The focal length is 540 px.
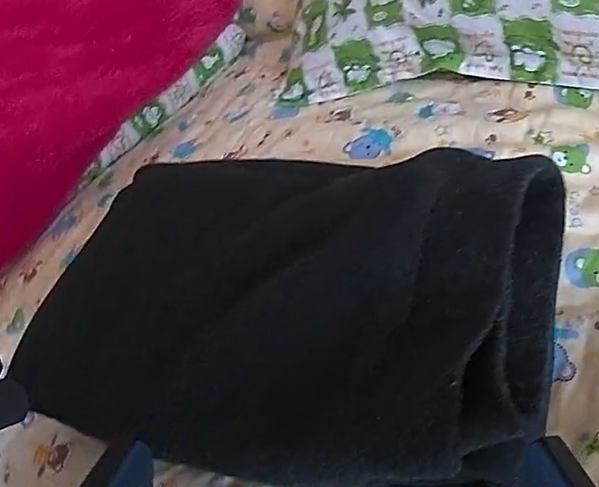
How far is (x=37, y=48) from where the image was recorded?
47.4cm

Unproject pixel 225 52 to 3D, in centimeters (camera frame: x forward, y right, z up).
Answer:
(59.9, -8.8, 22.3)

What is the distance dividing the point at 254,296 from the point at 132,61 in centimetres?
39.0

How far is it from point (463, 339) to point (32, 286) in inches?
15.11

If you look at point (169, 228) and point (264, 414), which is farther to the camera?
point (169, 228)

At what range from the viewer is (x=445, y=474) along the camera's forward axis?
13.3 cm

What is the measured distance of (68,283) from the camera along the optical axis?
0.267 meters

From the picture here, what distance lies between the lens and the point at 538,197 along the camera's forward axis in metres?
0.174

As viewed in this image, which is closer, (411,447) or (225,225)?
(411,447)

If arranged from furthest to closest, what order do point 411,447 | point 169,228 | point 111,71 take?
point 111,71 → point 169,228 → point 411,447

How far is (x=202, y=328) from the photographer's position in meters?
0.209

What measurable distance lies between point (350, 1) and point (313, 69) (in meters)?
0.067

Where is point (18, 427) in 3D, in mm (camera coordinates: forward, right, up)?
(288, -177, -109)

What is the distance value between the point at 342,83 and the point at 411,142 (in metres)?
0.120

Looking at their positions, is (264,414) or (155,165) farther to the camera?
(155,165)

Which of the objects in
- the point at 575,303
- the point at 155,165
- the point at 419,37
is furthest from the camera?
the point at 419,37

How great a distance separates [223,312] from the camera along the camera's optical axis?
0.206 meters

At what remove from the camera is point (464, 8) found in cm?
33.7

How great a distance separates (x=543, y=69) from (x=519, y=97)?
26 mm

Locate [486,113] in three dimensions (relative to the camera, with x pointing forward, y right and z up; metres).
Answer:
(0.332, 0.120, 0.087)

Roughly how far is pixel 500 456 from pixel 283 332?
8.4 centimetres

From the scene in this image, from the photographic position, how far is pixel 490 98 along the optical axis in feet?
1.144

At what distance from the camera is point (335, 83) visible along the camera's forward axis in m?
0.434
